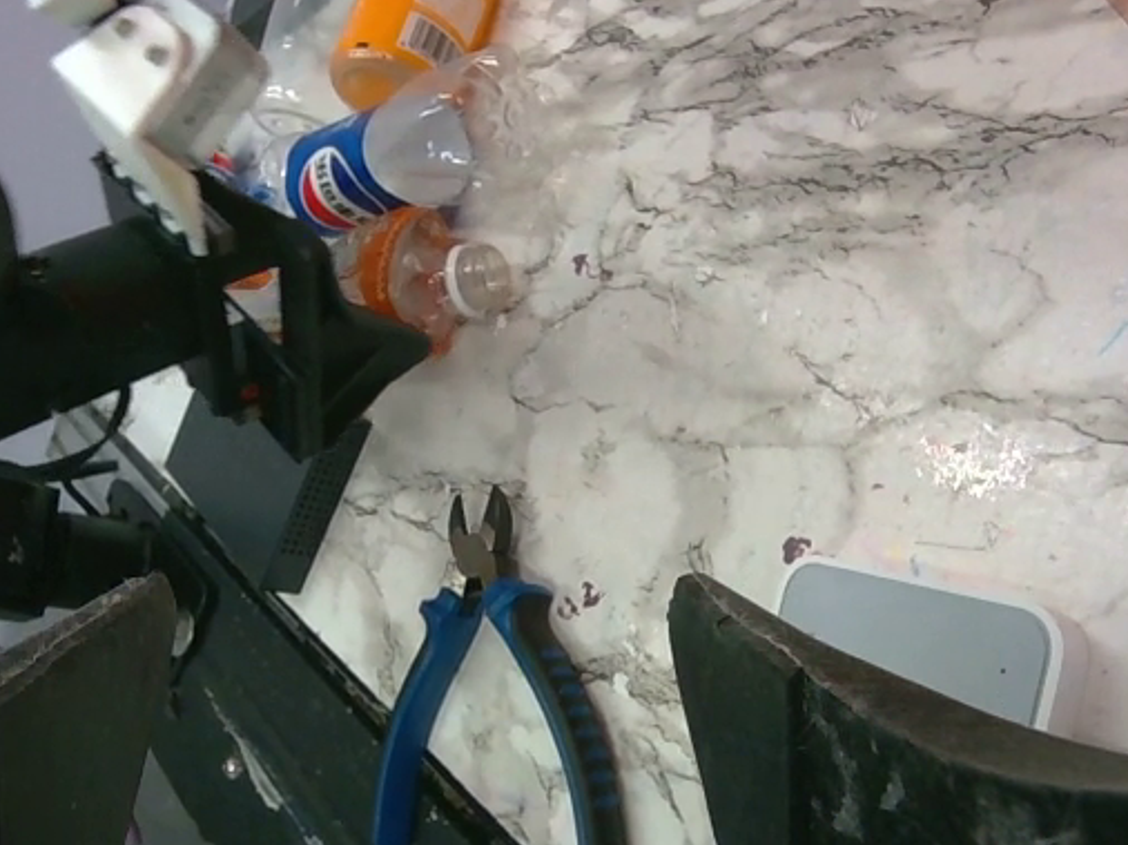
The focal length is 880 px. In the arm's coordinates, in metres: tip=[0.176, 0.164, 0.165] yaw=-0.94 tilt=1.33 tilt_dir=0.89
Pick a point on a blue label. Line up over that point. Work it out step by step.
Blue label: at (335, 190)
Going straight down, the gripper lands at: (833, 669)
Error right in the picture ≈ -0.165 m
Error up in the picture ≈ 0.228 m
Picture right, in the arm's axes = (cos(yaw), sin(yaw)) = (cos(-0.94), sin(-0.94)) = (0.590, -0.808)
Picture up, in the arm's axes = (-sin(yaw), cos(yaw)) = (0.808, 0.590)
Move = error right * picture right + error up * picture up = -0.165 * (0.590, -0.808) + 0.228 * (0.808, 0.590) = (0.087, 0.268) m
Goal = tip + move = (0.176, 0.164) + (0.087, 0.268) = (0.263, 0.432) m
Length of the move = sqrt(0.087^2 + 0.268^2) = 0.282 m
Lined up to begin with (within 0.02 m)? 0.282 >= 0.02, so no
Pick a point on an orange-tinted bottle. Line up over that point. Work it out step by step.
Orange-tinted bottle: at (424, 12)
Going straight down, the gripper lands at: (833, 669)
Error right in the picture ≈ -0.117 m
Error up in the picture ≈ 0.307 m
Picture right, in the arm's axes = (cos(yaw), sin(yaw)) = (cos(-0.94), sin(-0.94)) = (0.590, -0.808)
Picture up, in the arm's axes = (-sin(yaw), cos(yaw)) = (0.808, 0.590)
Move = error right * picture right + error up * picture up = -0.117 * (0.590, -0.808) + 0.307 * (0.808, 0.590) = (0.179, 0.276) m
Goal = tip + move = (0.176, 0.164) + (0.179, 0.276) = (0.355, 0.440) m
Length of the move = sqrt(0.179^2 + 0.276^2) = 0.329 m
Lined up to begin with (within 0.02 m)? 0.329 >= 0.02, so no
